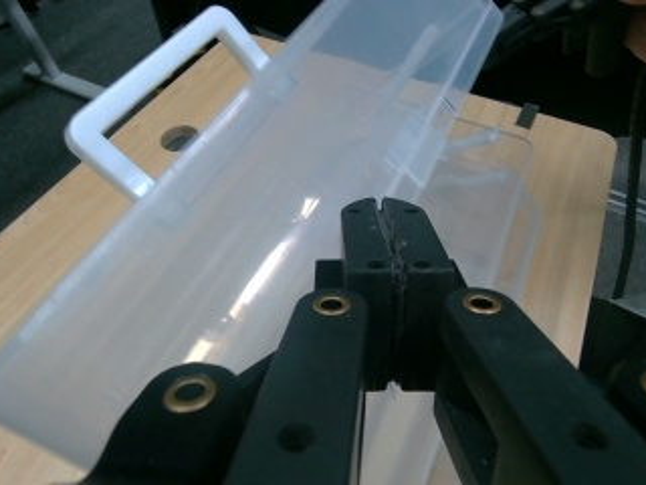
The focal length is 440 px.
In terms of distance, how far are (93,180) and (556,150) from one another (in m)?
0.57

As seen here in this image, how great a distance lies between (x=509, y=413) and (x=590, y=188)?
0.54 metres

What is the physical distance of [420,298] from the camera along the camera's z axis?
0.09 meters

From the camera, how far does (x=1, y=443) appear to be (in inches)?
14.69

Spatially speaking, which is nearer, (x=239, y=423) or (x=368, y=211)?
(x=239, y=423)

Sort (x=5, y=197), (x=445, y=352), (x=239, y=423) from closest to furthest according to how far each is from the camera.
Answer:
(x=239, y=423), (x=445, y=352), (x=5, y=197)

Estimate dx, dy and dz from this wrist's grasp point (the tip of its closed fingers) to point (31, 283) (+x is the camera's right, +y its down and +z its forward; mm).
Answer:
(-313, 40, 351)

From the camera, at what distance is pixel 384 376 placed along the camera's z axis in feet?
0.29

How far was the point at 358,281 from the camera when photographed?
8.5cm

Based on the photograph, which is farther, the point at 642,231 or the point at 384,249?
the point at 642,231

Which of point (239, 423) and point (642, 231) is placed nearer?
point (239, 423)

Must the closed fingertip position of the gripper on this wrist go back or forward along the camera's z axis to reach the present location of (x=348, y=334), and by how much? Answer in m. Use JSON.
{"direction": "back", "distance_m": 0.041}

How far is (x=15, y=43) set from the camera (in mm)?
1882

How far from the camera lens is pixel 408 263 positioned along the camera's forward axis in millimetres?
87

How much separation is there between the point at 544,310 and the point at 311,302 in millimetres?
402

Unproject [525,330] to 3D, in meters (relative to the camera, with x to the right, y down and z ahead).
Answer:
(0.032, 0.014, 0.068)

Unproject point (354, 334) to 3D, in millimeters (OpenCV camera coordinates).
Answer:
(5, 15, 69)

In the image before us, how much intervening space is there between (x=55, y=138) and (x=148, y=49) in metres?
0.57

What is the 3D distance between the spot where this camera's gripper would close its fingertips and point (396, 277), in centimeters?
2.4

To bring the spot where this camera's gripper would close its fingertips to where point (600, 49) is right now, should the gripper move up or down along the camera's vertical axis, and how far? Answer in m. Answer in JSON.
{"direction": "up", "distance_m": 0.149}

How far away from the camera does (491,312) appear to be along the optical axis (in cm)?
7.3

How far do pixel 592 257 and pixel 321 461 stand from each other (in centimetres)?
48.7

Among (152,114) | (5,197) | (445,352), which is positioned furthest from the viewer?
(5,197)

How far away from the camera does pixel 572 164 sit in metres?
0.52

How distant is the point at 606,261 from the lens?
1096mm

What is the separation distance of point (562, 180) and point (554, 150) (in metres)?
0.05

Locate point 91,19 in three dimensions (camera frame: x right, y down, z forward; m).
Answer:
(-1.027, -0.995, 2.001)
